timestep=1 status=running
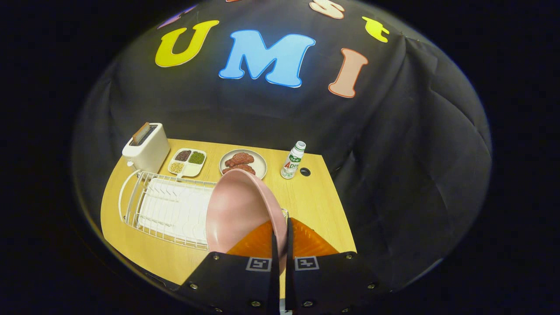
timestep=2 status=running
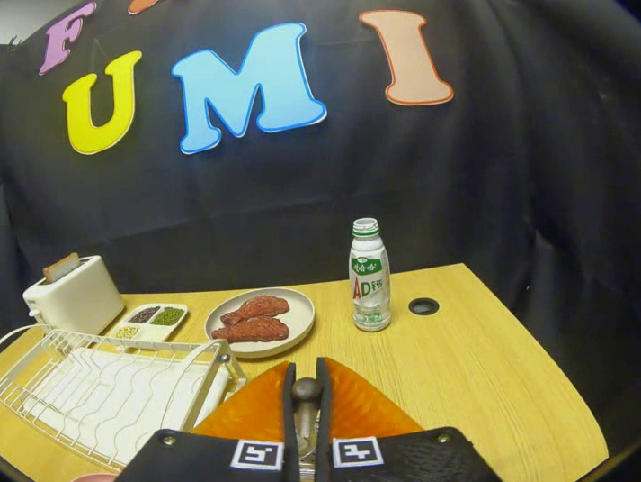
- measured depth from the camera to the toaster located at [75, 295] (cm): 44.6
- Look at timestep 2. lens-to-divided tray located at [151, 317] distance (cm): 54.2
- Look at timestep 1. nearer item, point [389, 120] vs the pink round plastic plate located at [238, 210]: pink round plastic plate located at [238, 210]
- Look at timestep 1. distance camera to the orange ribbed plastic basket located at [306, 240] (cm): 9.1
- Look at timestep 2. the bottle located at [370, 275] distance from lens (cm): 40.4
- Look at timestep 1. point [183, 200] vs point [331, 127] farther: point [331, 127]
